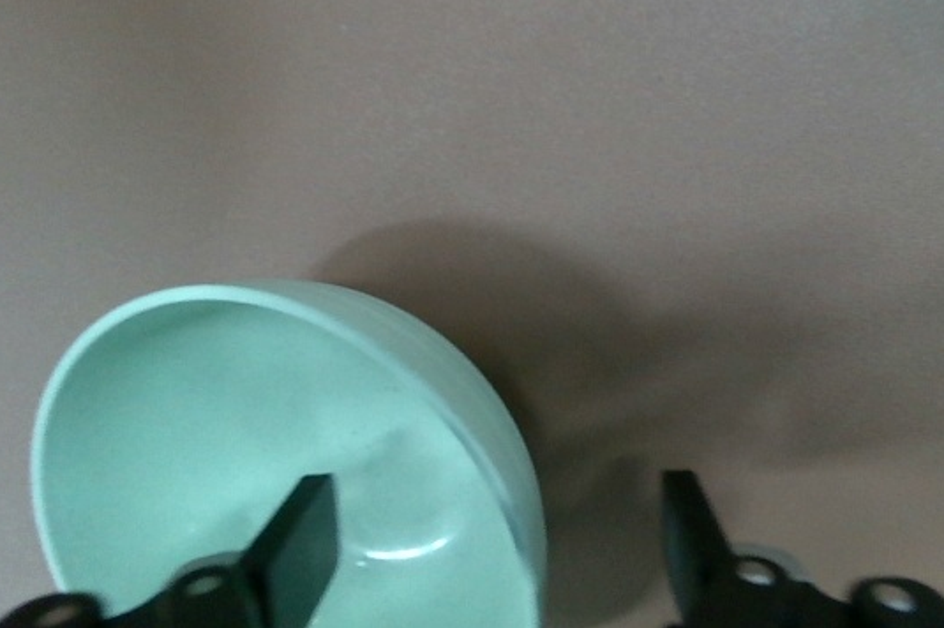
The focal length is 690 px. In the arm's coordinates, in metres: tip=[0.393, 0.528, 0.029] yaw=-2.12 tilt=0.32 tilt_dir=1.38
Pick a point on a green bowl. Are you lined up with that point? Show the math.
Green bowl: pixel (244, 454)
Spot straight below the gripper: (541, 425)
Gap right in the image ≈ -0.076 m
Gap up in the image ≈ -0.003 m
Image right, in the arm's axes = (cos(yaw), sin(yaw)) = (cos(-2.12), sin(-2.12)) = (-0.522, -0.853)
Image up, in the arm's axes = (-sin(yaw), cos(yaw)) = (0.853, -0.522)
Move = gap right × image right + gap up × image up = -0.076 × (-0.522, -0.853) + (-0.003) × (0.853, -0.522) = (0.037, 0.066) m
New position = tip + move = (0.393, 0.528) + (0.037, 0.066) = (0.430, 0.594) m
Length of the move = √(0.037² + 0.066²) = 0.076 m
Lined up (within 0.02 m)? 0.076 ≥ 0.02, so no
